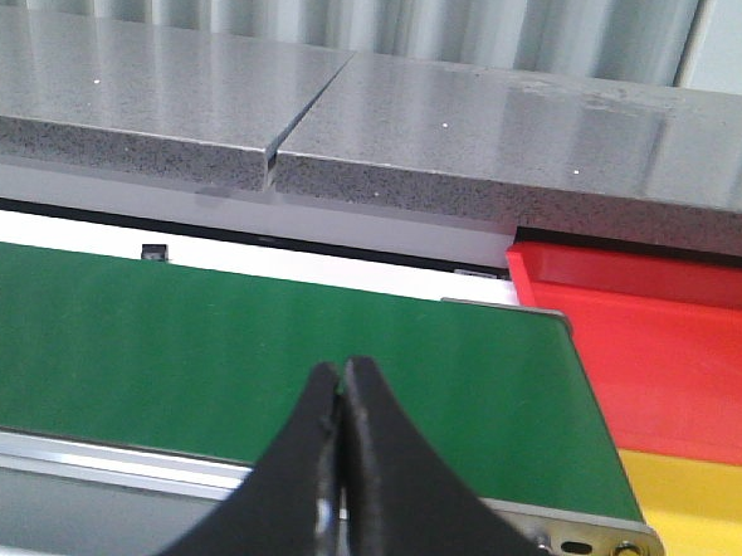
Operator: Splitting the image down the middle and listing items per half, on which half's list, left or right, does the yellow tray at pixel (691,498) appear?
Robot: Right
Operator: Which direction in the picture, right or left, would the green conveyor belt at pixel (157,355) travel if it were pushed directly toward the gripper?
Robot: Right
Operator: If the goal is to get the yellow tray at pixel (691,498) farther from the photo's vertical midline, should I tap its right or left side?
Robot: Left
